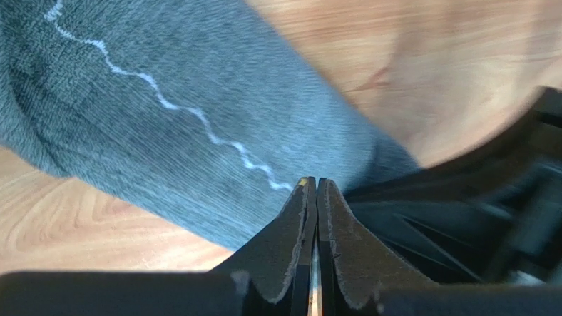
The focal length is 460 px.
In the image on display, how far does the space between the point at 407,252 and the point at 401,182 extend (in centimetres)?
3.4

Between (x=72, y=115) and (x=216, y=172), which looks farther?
(x=216, y=172)

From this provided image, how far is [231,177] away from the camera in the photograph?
211 millimetres

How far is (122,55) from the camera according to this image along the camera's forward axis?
0.540 ft

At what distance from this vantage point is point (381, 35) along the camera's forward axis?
22.4 cm

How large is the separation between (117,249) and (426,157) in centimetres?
19.0

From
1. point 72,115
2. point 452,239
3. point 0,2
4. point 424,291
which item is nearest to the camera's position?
point 424,291

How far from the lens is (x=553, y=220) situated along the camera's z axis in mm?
164

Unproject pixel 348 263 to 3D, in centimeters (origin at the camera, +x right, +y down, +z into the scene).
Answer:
(1.2, 1.9, 8.2)

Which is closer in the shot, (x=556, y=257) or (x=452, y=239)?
(x=556, y=257)

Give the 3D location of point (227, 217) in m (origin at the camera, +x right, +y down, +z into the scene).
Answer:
(-0.024, 0.027, 0.219)

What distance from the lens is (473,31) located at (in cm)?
26.1

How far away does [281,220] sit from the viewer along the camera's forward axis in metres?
0.107

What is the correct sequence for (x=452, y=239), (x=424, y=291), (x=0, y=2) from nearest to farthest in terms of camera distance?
(x=424, y=291)
(x=0, y=2)
(x=452, y=239)

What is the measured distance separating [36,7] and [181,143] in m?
0.071

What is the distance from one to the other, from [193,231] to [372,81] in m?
0.115

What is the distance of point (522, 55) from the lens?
30.0 cm

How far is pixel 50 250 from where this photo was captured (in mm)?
186

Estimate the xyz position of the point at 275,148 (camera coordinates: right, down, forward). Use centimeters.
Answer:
(-0.2, -0.4, 21.6)

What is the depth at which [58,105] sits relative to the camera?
0.525 feet

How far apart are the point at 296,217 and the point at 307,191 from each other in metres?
0.023

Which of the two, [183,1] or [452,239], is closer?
[183,1]

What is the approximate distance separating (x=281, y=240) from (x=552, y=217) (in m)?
0.121
